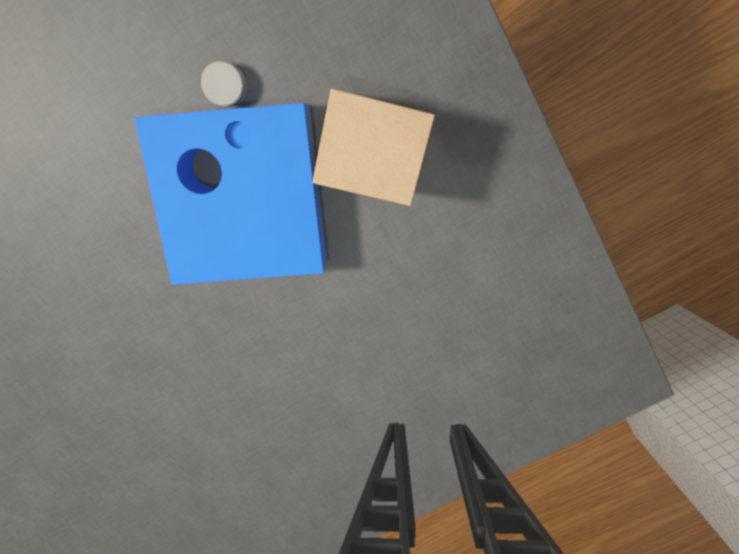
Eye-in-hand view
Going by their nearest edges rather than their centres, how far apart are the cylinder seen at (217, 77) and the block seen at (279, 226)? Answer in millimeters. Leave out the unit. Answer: 4
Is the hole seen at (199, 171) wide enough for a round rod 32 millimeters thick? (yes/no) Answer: yes
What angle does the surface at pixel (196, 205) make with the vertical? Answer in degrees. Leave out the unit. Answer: 90
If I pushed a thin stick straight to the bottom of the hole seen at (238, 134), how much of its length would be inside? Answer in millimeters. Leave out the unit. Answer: 7
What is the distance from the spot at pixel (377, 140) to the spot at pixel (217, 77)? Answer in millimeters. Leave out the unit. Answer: 184
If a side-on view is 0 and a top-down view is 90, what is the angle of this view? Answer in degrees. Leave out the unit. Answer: 72
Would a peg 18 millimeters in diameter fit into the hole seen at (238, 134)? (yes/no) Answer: yes
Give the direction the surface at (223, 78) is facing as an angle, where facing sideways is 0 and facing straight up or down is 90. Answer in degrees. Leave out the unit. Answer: 90
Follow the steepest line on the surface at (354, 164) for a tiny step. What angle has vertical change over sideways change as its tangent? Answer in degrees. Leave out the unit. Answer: 0
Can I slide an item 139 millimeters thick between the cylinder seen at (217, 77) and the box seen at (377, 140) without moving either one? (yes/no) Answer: no
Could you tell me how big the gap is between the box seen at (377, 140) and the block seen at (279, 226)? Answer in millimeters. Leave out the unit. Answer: 5
